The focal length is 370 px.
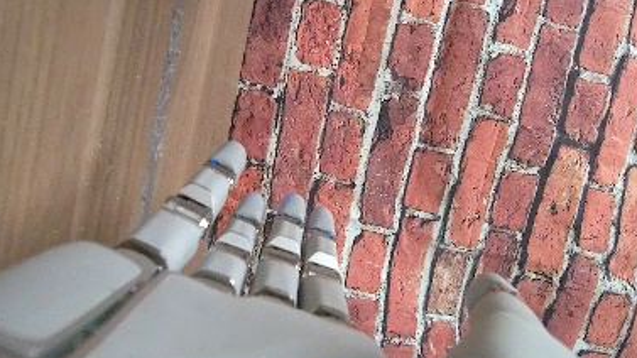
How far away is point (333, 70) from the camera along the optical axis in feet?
1.833

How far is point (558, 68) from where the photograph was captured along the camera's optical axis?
1.885ft

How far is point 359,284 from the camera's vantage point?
575mm

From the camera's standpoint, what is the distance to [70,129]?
171 millimetres

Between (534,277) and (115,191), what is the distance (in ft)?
2.034

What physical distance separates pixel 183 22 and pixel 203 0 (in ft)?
0.155

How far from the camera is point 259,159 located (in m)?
0.554

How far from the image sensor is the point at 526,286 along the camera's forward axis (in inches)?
23.60

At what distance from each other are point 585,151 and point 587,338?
11.50 inches

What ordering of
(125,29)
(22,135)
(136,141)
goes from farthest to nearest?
(136,141) → (125,29) → (22,135)

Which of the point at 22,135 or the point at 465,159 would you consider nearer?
the point at 22,135

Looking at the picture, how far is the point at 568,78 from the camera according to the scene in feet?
1.890

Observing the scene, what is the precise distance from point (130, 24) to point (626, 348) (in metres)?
0.820

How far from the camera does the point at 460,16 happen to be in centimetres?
56.4

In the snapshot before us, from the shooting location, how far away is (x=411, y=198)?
23.03 inches

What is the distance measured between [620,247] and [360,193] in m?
0.438

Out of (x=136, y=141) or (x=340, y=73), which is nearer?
(x=136, y=141)

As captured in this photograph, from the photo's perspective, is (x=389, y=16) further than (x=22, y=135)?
Yes

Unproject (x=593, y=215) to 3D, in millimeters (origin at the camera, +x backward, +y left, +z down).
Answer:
(-592, -443, 55)

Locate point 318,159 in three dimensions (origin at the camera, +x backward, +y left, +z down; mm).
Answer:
(-564, -1, -26)

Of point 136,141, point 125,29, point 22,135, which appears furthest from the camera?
point 136,141

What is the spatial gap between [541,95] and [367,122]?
0.269 meters

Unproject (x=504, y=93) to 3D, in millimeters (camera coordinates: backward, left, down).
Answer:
(-571, -282, -118)
